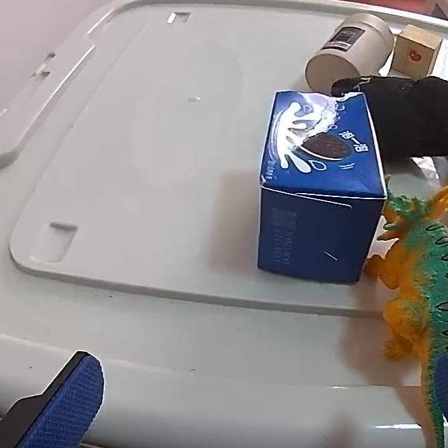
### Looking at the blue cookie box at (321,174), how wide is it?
About 4.7 centimetres.

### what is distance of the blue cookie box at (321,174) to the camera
The depth is 15.6 centimetres.

